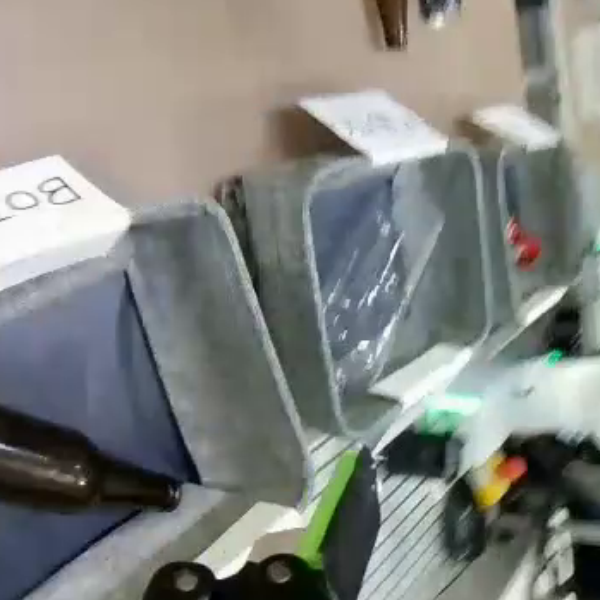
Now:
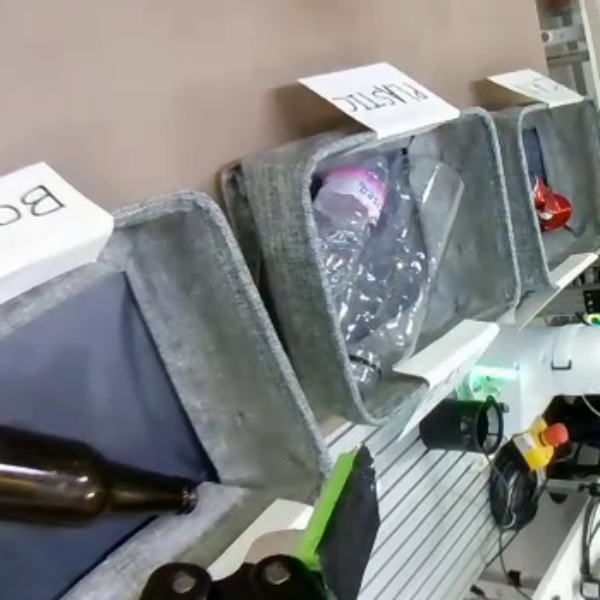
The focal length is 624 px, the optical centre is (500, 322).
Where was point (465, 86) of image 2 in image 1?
[449, 121]
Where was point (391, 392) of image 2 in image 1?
[366, 410]
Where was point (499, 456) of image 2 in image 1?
[453, 490]
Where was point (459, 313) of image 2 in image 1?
[431, 340]
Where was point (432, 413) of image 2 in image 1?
[395, 440]
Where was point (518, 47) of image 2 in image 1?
[500, 87]
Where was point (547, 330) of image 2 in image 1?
[510, 365]
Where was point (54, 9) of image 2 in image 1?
[80, 7]
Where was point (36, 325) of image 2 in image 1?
[39, 313]
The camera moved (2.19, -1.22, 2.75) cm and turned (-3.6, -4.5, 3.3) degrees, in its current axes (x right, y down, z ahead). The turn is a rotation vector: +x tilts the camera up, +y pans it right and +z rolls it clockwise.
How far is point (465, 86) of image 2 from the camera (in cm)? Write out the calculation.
Match in image 1: (449, 121)
Lens distortion: too large to triangulate
Depth by eye ≈ 76.9 cm
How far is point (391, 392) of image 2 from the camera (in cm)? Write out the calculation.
Match in image 1: (366, 410)
Lens distortion: small
Without the rotation = (366, 410) rotated by (3.6, 4.5, -3.3) degrees = (421, 375)
Disparity in x = 421 - 391 = 30 px
Pixels from centre = 421 - 500 = -79 px
Depth = (focal length · move right - pixels from centre · move ahead) / disparity = (624 · 2.19 - (-79) · 2.75) / 30 = (1366.56 - (-217.25)) / 30 = 1583.81 / 30 = 52.8 cm
